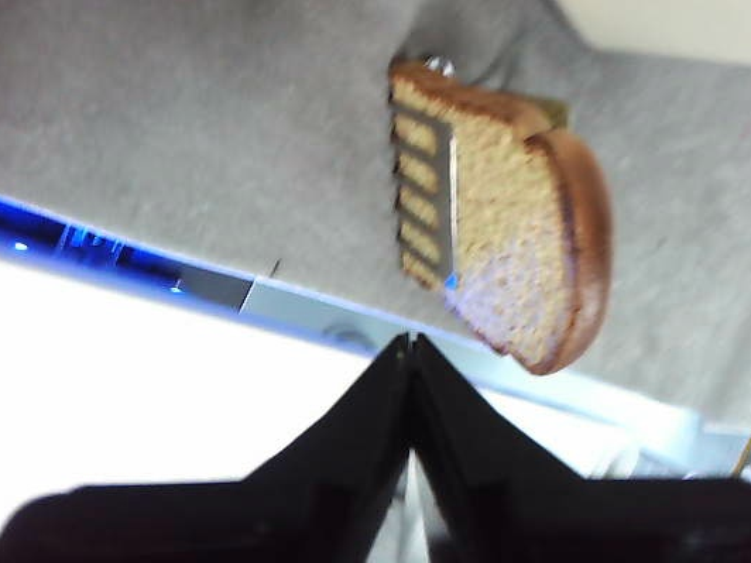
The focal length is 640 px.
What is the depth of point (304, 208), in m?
0.305
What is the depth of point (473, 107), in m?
0.257
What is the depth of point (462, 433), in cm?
8.9
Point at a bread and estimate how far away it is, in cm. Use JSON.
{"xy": [532, 202], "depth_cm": 23.1}
